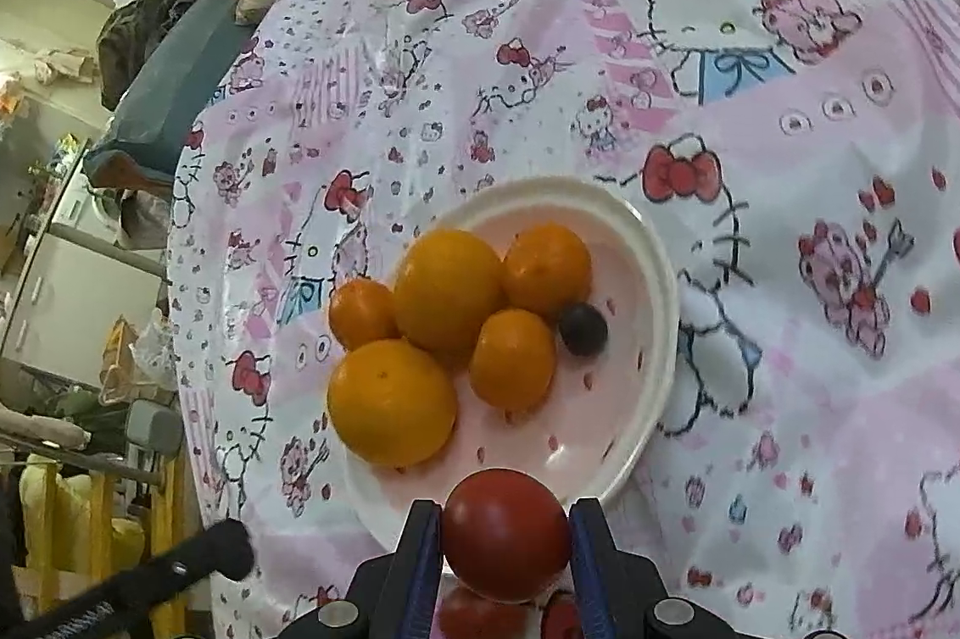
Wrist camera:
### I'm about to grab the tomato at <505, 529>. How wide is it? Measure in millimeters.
Approx. 30 mm

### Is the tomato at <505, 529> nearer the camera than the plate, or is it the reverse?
The tomato

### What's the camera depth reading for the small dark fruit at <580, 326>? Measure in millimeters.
Approx. 219 mm

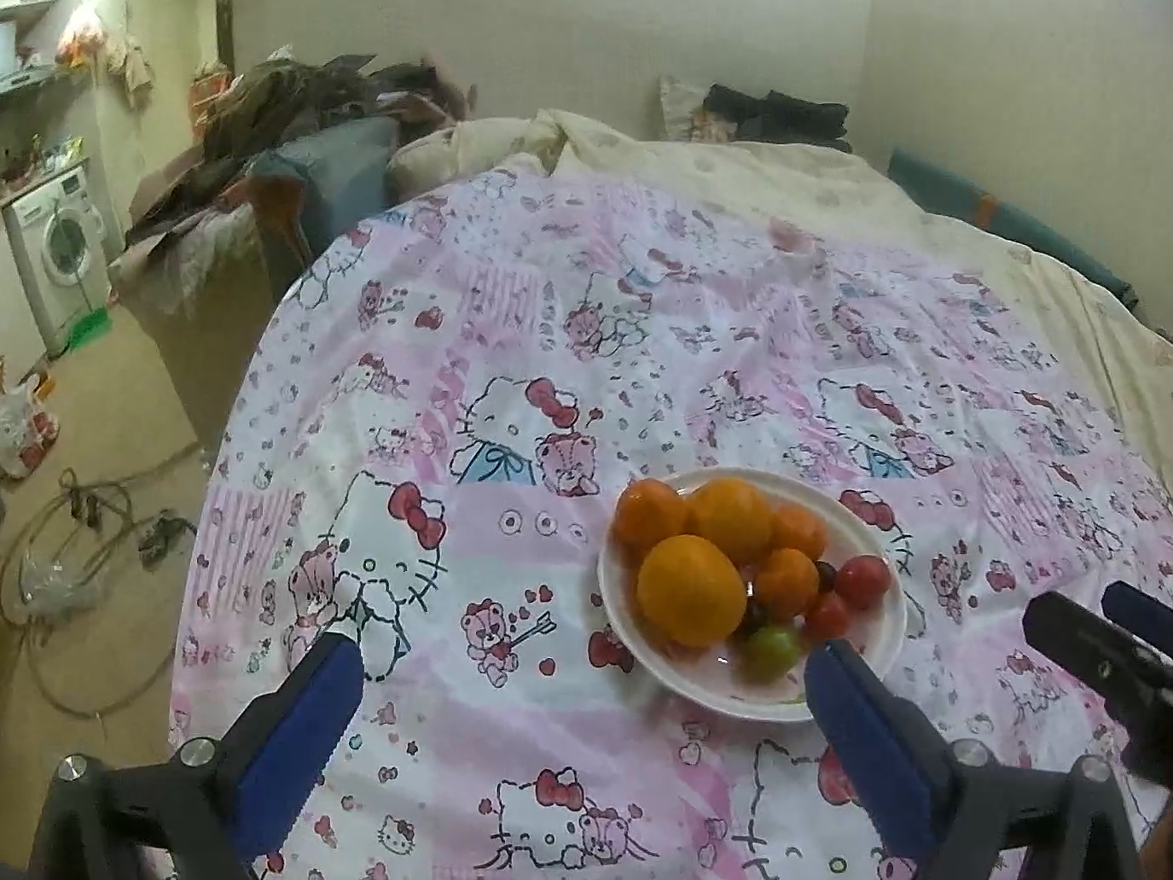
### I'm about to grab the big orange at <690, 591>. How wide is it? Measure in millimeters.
Approx. 62 mm

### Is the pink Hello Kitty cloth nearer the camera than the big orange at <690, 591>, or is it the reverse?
The pink Hello Kitty cloth

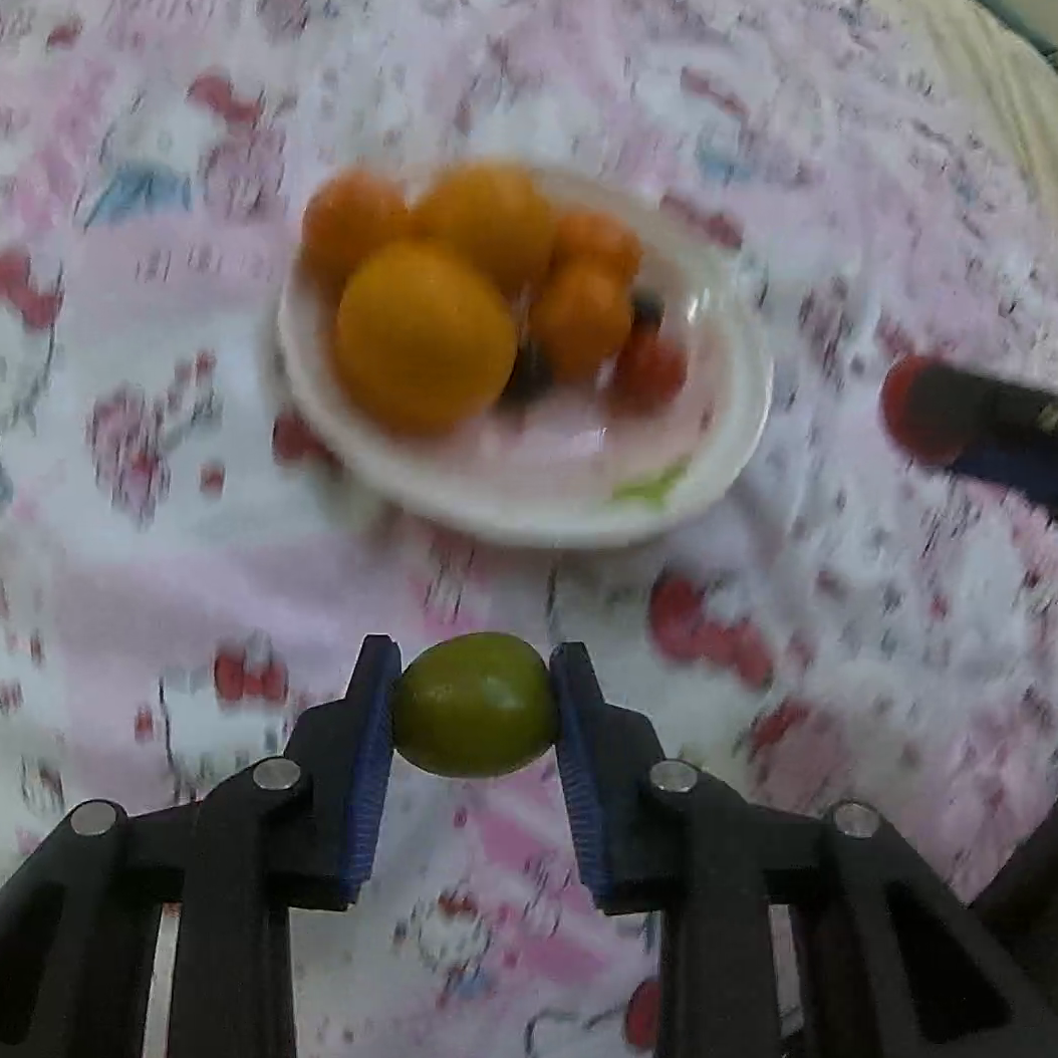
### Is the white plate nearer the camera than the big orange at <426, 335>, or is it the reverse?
The big orange

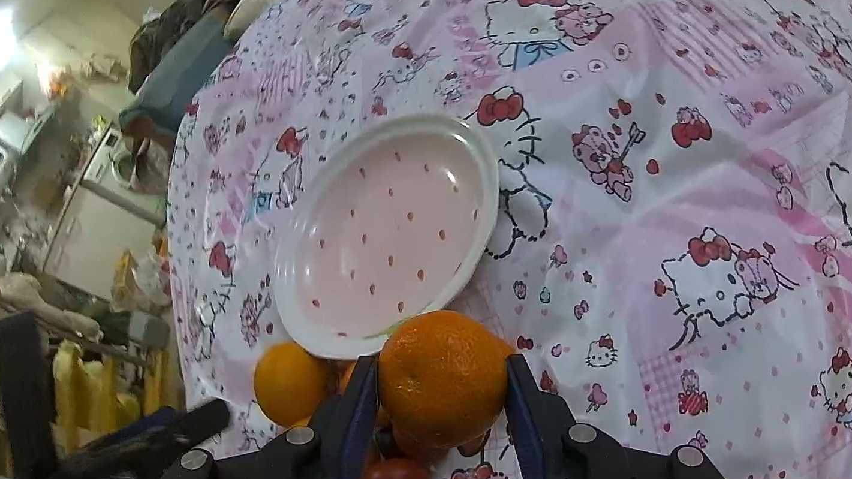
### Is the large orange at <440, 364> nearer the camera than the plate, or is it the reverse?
The large orange

